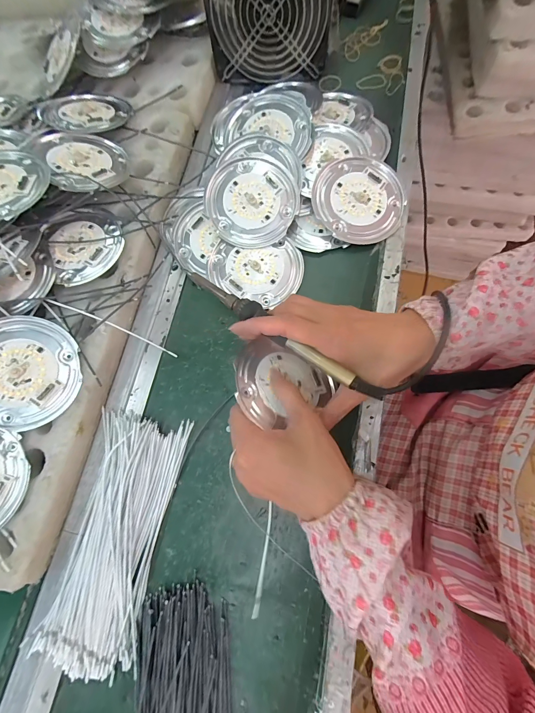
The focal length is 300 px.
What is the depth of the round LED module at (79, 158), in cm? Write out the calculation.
Endpoints: (31, 151), (129, 161)
Real size ~ 11.2 cm
Size in the image = sqrt((129 - 31)**2 + (161 - 151)**2) = 99 px
Depth = focal length * real size / size in the image = 300 * 11.2 / 99 = 33.9 cm
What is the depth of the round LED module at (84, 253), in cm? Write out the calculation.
Endpoints: (47, 246), (124, 246)
Real size ~ 8.4 cm
Size in the image = 124 - 47 = 77 px
Depth = focal length * real size / size in the image = 300 * 8.4 / 77 = 32.7 cm
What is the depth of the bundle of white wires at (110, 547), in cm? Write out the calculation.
Endpoints: (134, 413), (73, 680)
Real size ~ 24.9 cm
Size in the image = sqrt((134 - 73)**2 + (680 - 413)**2) = 274 px
Depth = focal length * real size / size in the image = 300 * 24.9 / 274 = 27.3 cm
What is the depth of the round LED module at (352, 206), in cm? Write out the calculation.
Endpoints: (311, 200), (404, 200)
Real size ~ 10.6 cm
Size in the image = 404 - 311 = 93 px
Depth = focal length * real size / size in the image = 300 * 10.6 / 93 = 34.2 cm
